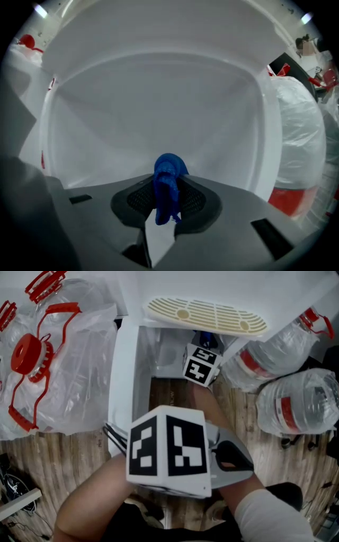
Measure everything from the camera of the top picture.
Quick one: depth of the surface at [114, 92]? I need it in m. Roughly 0.200 m
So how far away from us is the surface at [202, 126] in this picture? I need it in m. Roughly 0.189 m
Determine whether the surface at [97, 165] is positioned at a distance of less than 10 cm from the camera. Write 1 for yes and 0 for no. 0
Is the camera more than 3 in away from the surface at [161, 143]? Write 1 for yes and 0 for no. 1
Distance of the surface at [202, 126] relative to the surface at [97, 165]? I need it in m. Roughly 0.303 m
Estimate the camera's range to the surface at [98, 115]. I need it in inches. Roughly 7.5 in
